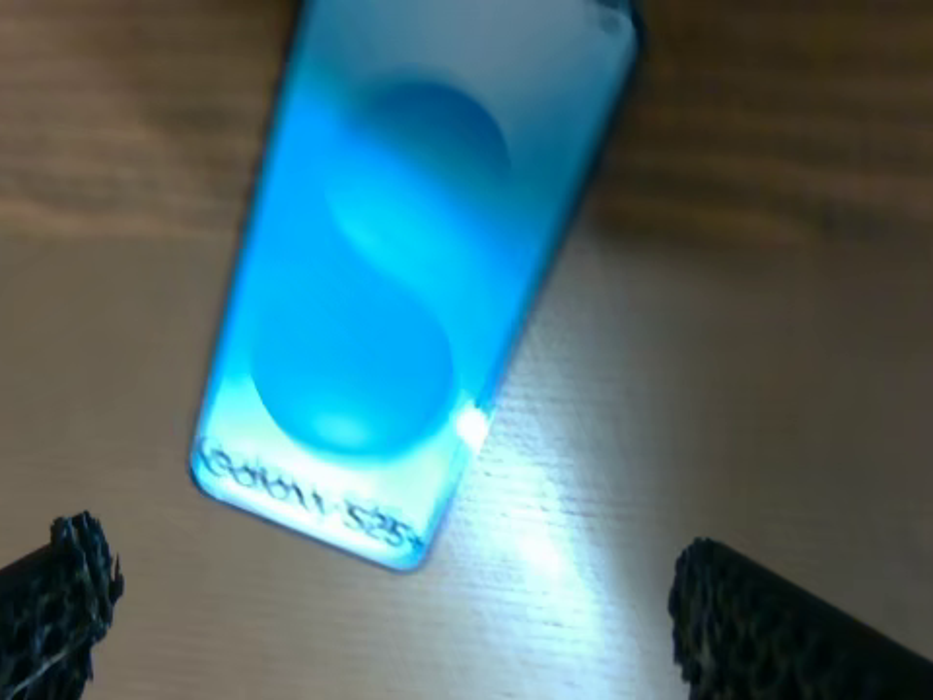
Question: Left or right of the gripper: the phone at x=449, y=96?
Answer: right

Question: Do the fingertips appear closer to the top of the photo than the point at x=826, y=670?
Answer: Yes.

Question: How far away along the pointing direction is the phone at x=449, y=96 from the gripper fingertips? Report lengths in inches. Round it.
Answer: 3 in along the approach axis.

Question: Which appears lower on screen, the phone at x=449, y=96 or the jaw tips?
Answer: The jaw tips are lower in the image.

